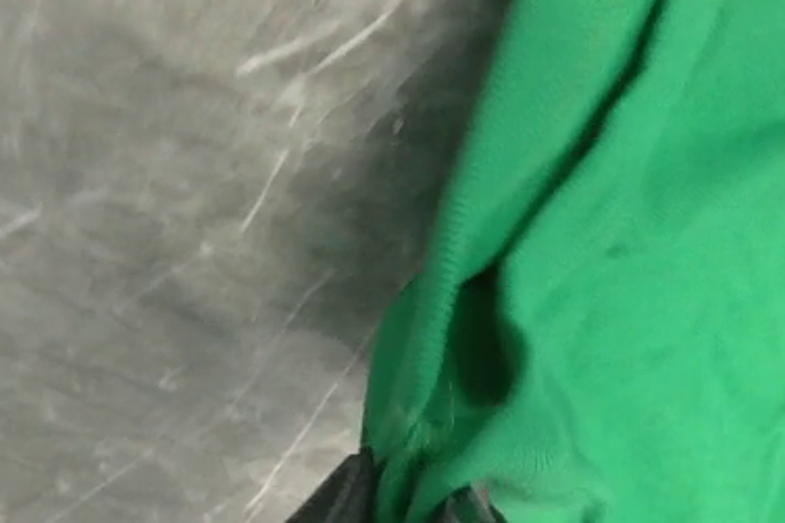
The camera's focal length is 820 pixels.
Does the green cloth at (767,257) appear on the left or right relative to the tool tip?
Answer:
right
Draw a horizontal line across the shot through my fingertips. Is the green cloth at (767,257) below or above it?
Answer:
above
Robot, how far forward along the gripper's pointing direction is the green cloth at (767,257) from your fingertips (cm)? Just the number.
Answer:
12.8
